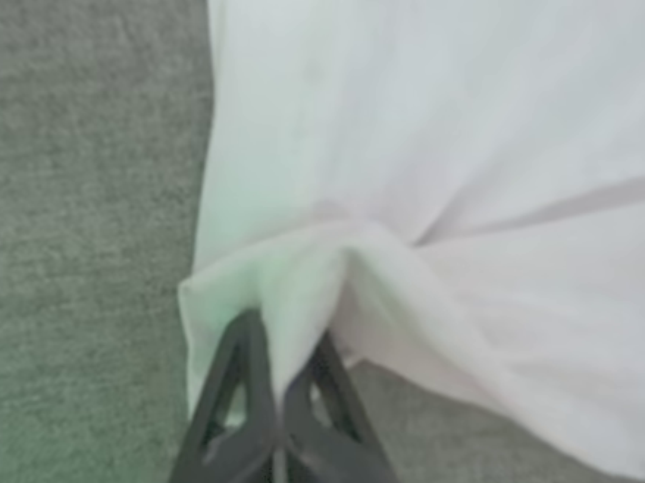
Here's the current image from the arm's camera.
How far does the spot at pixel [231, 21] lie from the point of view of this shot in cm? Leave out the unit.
10.6
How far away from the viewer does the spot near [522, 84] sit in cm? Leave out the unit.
11.3
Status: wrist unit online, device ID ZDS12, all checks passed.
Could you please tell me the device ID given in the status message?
The device ID is ZDS12.
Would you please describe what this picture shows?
A dark gripper is pinching the edge of a white piece of fabric that lies on a grey textured surface.
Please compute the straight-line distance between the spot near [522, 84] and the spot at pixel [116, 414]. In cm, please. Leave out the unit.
8.1
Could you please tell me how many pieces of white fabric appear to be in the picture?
One piece
